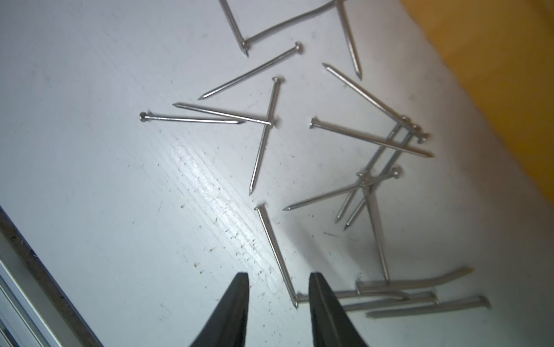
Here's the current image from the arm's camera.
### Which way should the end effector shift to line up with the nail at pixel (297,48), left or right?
Right

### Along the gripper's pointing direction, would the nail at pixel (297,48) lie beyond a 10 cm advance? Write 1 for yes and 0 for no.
0

